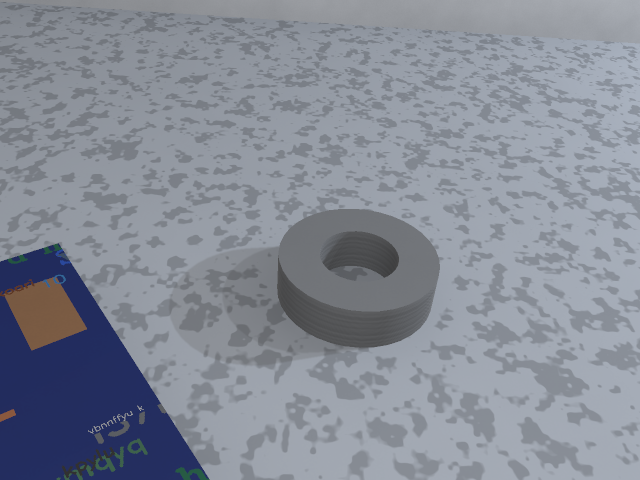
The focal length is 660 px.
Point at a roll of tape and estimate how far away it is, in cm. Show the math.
Position in the image: (350, 301)
Edge pixels: (278, 265), (434, 291)
Size in pixels = √((434 - 278)² + (291 - 265)²) = 158 px
Actual size ≈ 6.1 cm
Distance from the camera = focal length × actual size / size in pixels = 660 × 6.1 / 158 = 25.5 cm
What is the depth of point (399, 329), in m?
0.25
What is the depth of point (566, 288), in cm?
28.8
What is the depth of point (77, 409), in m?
0.20
